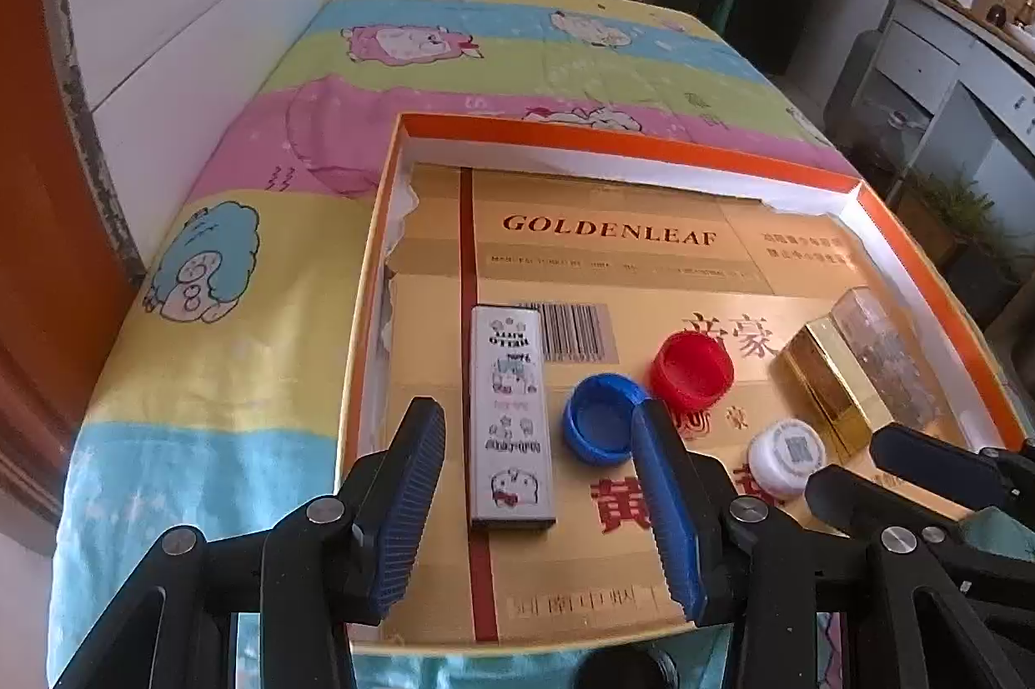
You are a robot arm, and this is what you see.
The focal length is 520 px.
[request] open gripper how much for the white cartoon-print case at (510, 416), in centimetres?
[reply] Something like 2.4 cm.
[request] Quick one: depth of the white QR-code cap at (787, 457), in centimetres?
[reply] The depth is 16.0 cm.
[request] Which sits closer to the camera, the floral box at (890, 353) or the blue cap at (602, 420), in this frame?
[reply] The blue cap is in front.
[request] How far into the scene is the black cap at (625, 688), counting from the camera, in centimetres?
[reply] I'd estimate 10.5 cm.
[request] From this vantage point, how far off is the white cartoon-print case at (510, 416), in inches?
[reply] Around 6.1 in.
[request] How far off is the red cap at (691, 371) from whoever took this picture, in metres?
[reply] Depth: 0.189 m.
